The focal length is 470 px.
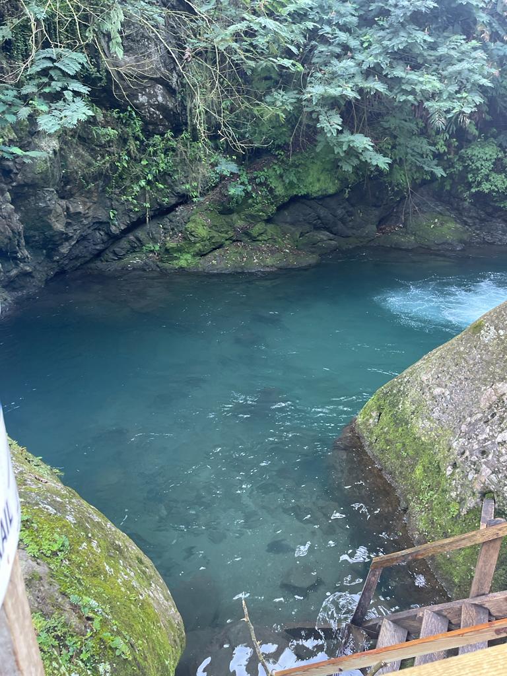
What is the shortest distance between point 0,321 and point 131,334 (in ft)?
9.81

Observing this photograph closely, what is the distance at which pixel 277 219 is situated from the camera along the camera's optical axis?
14.7 meters

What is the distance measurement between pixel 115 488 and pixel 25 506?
2719 mm

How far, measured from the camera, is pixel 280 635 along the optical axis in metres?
4.16

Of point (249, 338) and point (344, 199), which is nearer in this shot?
point (249, 338)

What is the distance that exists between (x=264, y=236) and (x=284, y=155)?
2.54 metres

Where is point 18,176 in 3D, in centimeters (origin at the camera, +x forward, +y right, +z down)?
(1014, -503, -345)

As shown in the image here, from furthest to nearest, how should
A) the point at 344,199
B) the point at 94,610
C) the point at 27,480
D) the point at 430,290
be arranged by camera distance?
1. the point at 344,199
2. the point at 430,290
3. the point at 27,480
4. the point at 94,610

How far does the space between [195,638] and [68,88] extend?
10581mm

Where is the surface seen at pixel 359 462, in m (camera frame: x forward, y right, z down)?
(6.09, 1.36, 1.60)

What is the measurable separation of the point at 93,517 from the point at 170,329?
6841 millimetres

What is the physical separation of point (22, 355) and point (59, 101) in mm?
5289

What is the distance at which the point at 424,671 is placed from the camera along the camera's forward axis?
3.50 feet

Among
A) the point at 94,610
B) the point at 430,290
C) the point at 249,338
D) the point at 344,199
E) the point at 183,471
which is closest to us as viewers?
the point at 94,610

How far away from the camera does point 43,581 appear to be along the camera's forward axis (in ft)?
9.29

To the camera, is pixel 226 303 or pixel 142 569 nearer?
pixel 142 569

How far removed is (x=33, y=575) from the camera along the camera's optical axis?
2.83 m

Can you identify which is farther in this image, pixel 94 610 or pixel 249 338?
pixel 249 338

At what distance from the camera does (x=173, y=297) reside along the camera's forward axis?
11984 millimetres

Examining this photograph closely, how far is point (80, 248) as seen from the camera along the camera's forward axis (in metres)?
12.6

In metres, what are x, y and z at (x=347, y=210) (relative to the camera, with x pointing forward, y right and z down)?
(15.34, 3.04, -4.11)

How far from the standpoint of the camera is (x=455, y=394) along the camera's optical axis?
521 centimetres

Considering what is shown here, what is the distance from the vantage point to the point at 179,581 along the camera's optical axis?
4.74 m
